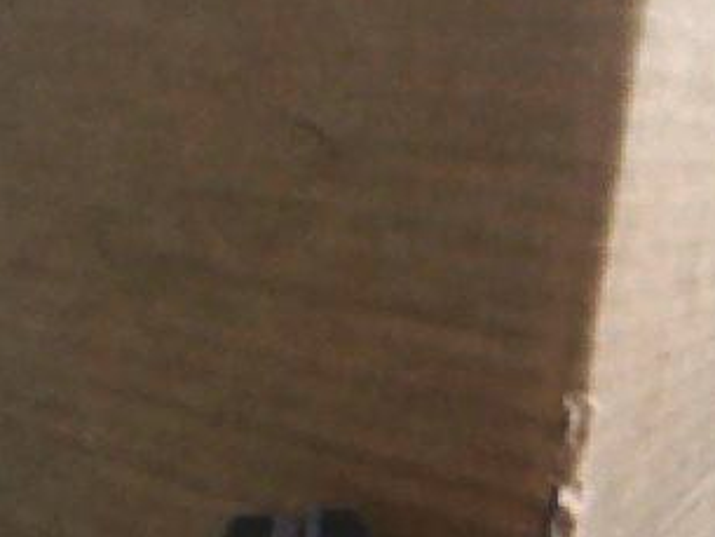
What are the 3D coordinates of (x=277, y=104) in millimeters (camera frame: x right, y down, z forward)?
(-8, -17, 121)

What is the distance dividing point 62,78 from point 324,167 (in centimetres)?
3.6

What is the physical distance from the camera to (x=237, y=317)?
0.413 feet

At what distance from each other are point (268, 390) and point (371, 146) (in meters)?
0.029

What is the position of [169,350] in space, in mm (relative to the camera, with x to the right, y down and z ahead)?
(-21, 9, 131)

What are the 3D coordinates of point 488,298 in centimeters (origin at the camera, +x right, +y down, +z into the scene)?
(1.3, 0.3, 11.3)

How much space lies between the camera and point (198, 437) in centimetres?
13.0

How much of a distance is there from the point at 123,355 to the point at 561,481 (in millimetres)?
53

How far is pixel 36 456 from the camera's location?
14.3 cm

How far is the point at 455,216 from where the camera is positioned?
0.114 m

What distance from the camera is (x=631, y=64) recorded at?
105 mm

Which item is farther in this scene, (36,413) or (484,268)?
(36,413)

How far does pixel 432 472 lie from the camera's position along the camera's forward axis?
0.117 m

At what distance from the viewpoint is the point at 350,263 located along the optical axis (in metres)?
0.119

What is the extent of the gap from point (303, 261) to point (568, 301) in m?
0.028

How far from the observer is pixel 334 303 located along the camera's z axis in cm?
12.0

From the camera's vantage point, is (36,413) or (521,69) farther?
(36,413)

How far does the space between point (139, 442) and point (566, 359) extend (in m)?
0.052

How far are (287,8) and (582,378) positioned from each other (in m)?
0.047

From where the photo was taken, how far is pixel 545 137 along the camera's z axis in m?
0.110

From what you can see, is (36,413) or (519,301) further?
(36,413)
